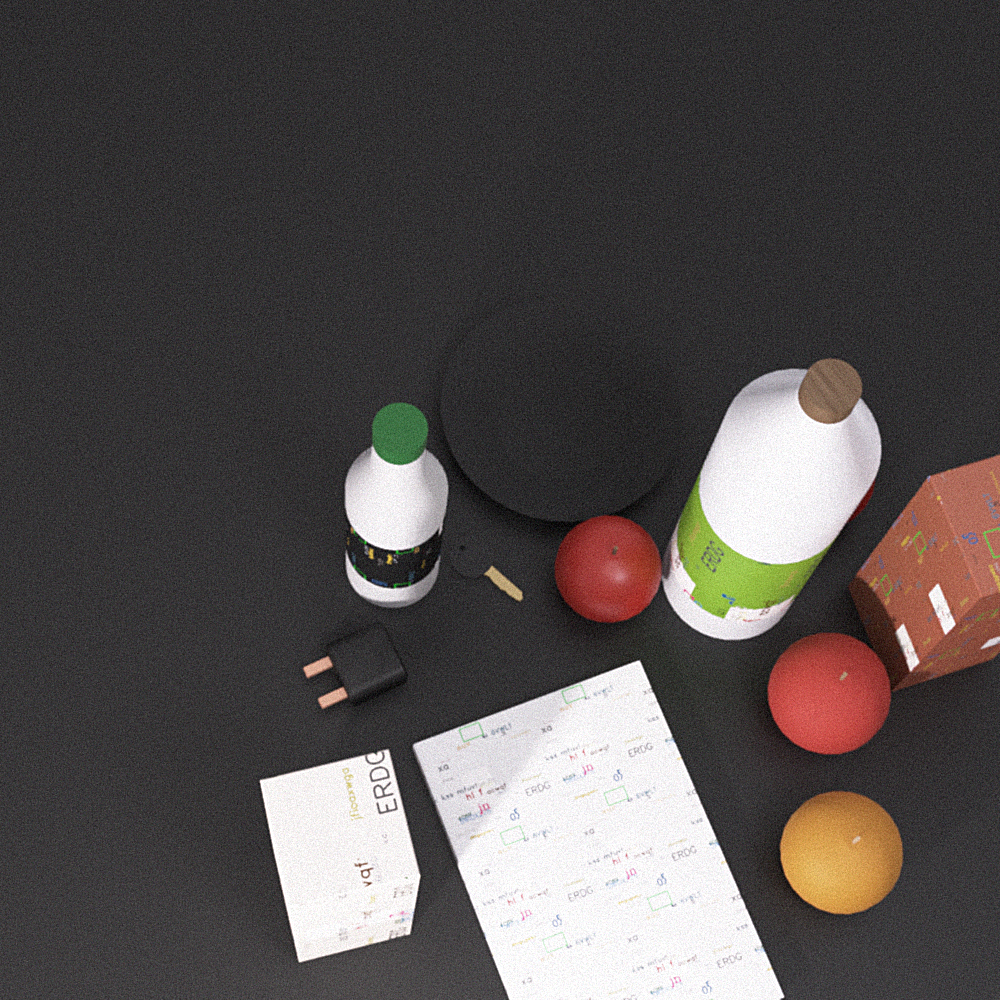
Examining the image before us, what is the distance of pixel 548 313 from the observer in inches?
54.20

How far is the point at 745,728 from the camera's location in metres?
1.303

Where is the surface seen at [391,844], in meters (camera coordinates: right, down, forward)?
(-0.056, 0.178, 1.056)

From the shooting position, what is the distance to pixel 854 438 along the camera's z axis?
1081 mm

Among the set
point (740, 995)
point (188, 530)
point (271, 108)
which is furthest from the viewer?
point (271, 108)

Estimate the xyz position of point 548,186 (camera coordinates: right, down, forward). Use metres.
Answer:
(0.034, -0.219, 1.428)

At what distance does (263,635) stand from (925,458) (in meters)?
0.457

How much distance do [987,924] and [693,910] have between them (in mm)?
186

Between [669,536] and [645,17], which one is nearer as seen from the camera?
[669,536]

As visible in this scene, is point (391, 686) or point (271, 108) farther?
point (271, 108)

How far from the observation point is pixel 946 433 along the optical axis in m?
1.383

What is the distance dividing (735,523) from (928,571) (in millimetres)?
129

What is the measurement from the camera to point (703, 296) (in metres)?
1.407

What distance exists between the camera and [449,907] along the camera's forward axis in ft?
4.105

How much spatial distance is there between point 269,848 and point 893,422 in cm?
50.3

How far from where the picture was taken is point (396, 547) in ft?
3.948

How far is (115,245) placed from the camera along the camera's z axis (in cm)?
139.0
